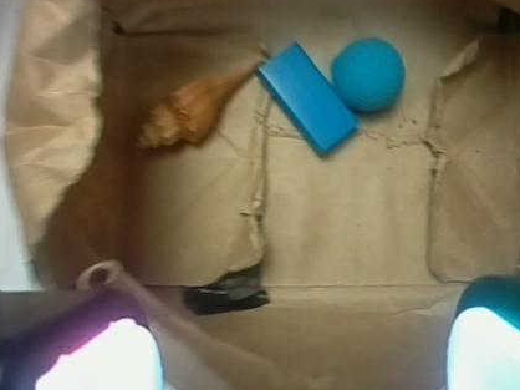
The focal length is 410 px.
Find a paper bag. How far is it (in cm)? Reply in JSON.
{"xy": [513, 162], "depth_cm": 24.2}
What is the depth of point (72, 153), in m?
0.14
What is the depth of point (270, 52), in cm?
25.1
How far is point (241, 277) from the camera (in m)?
0.24
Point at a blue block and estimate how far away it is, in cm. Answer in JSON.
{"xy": [291, 77], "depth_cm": 23.5}
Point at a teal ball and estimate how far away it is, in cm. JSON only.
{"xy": [370, 69], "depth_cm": 21.5}
